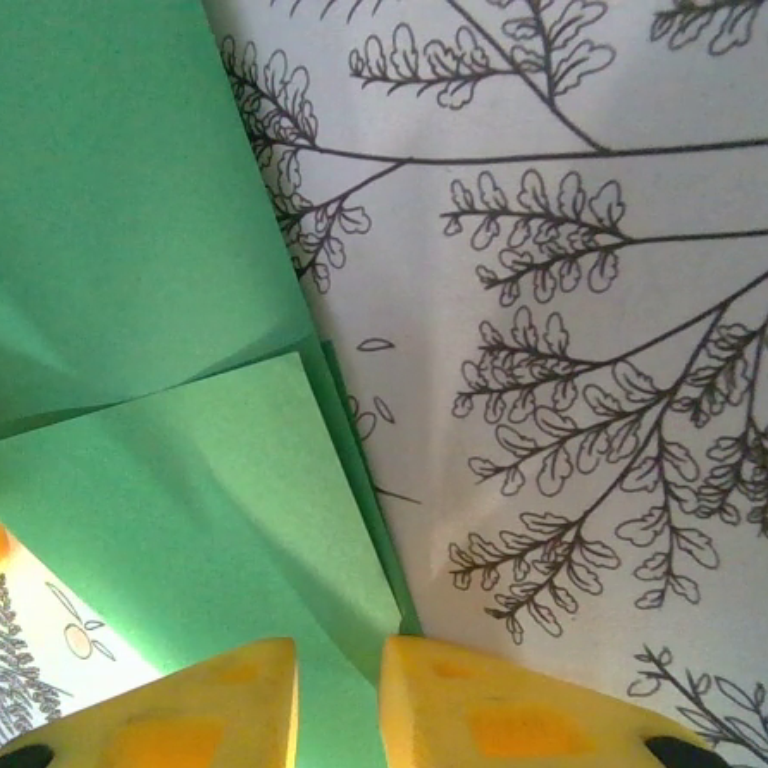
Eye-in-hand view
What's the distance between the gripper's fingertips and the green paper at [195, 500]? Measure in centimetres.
3.4
